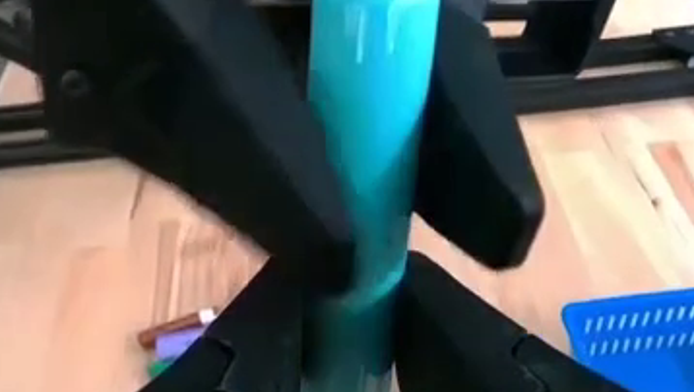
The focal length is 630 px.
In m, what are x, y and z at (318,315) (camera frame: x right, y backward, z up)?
(-0.004, -0.090, -0.017)

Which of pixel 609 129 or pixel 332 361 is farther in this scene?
pixel 609 129

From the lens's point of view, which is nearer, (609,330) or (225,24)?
(225,24)

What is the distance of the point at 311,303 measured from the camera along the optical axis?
3.55 inches

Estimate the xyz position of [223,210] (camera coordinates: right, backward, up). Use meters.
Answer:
(-0.018, -0.090, -0.002)

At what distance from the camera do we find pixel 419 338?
0.279 feet

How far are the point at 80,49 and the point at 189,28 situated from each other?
0.108 ft

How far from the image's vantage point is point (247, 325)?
7.7cm

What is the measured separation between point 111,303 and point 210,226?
100 millimetres

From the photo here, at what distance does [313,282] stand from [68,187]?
54.2cm

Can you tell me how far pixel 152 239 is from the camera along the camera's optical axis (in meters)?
0.51

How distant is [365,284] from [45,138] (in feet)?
1.92

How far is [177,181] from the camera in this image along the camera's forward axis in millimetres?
100

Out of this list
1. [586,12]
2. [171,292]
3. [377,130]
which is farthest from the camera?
[171,292]

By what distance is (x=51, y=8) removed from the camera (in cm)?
10.1

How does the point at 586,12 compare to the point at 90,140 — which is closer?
the point at 90,140

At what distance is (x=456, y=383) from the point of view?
73 millimetres

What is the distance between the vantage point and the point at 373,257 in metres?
0.09

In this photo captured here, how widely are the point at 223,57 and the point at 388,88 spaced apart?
0.071 ft

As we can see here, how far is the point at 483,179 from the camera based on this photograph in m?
0.08

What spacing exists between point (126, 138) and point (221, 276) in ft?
1.27

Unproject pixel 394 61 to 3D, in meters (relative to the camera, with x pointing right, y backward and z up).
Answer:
(0.006, -0.080, 0.017)

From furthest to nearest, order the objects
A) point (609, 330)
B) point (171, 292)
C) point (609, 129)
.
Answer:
point (609, 129) > point (171, 292) > point (609, 330)
